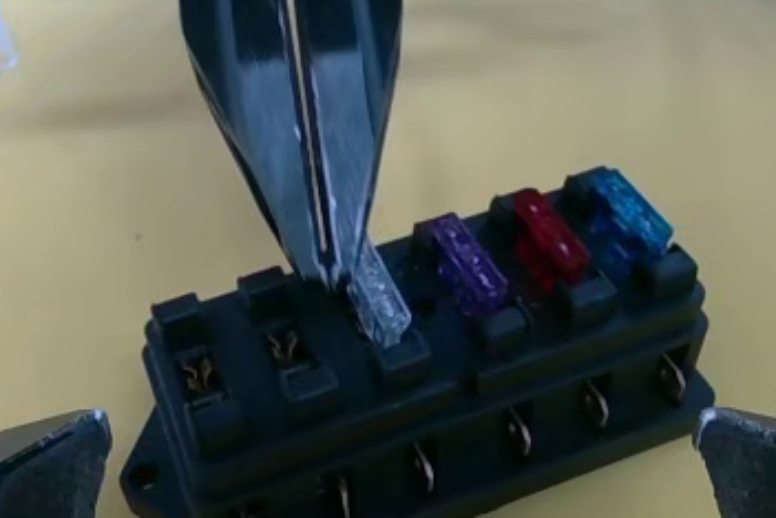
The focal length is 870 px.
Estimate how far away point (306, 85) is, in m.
0.13
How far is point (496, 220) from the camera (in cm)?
15.9
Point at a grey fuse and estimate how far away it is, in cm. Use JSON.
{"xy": [381, 308], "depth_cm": 14.2}
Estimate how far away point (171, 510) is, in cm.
15.0
